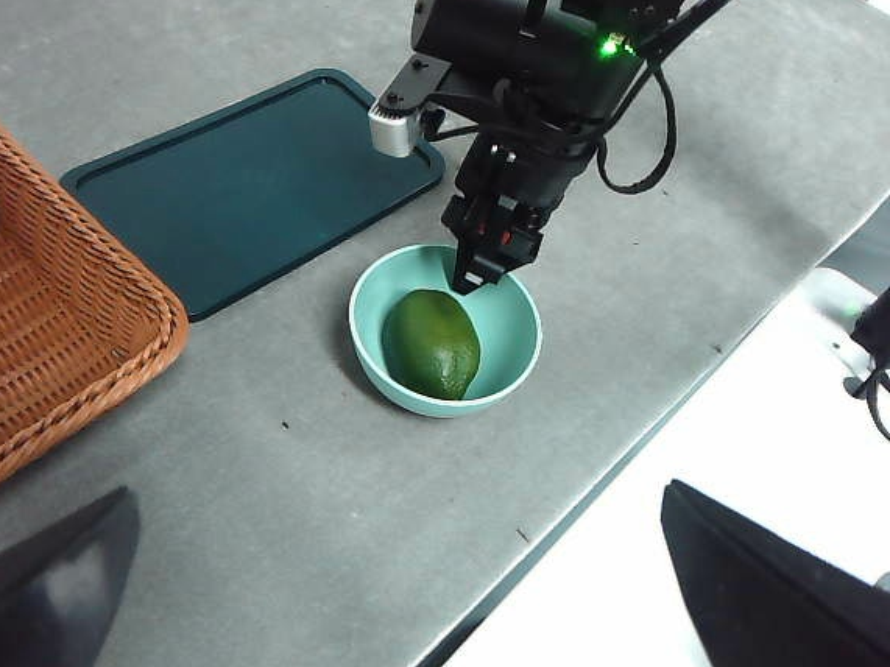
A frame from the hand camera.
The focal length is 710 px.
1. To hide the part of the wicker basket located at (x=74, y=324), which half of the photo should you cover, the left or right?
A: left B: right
A: left
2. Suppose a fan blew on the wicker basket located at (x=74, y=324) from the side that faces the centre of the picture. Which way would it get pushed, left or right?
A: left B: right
A: left
